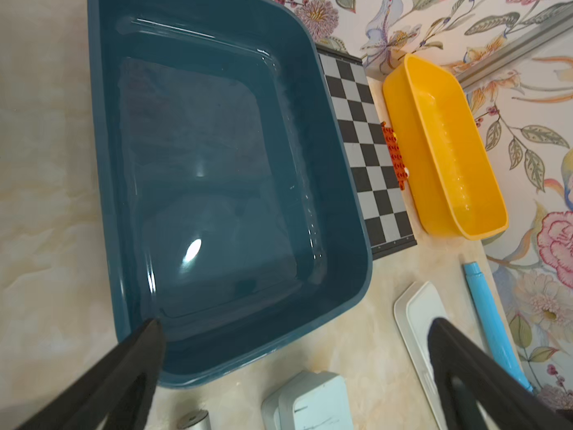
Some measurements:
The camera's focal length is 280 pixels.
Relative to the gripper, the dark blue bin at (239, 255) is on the left.
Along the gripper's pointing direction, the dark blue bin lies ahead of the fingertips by 17cm.
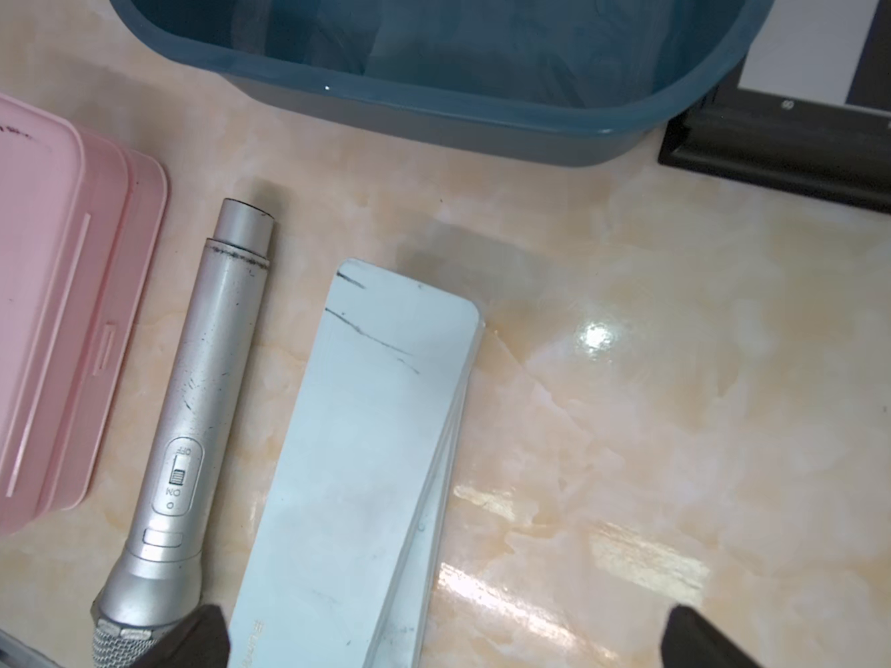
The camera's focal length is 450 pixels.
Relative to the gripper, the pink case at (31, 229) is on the left.
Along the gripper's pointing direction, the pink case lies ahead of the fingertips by 15cm.
